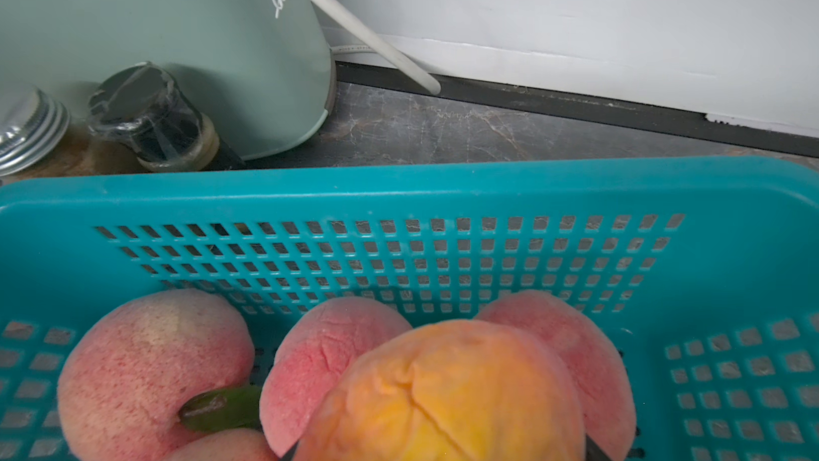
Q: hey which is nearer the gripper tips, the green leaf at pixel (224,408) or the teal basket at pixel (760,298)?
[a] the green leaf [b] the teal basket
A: [a] the green leaf
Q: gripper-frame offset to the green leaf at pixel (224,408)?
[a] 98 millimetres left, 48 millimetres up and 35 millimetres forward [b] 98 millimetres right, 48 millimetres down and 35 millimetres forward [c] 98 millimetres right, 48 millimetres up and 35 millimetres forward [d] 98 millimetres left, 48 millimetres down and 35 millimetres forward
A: [d] 98 millimetres left, 48 millimetres down and 35 millimetres forward
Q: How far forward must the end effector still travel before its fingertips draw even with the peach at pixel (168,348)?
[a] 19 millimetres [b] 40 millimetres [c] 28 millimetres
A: [b] 40 millimetres
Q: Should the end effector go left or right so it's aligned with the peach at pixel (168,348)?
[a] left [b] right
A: [a] left
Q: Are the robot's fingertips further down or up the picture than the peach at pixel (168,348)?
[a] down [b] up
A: [a] down
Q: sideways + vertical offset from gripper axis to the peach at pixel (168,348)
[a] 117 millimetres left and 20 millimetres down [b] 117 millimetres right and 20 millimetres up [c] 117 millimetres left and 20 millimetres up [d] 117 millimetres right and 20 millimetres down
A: [a] 117 millimetres left and 20 millimetres down
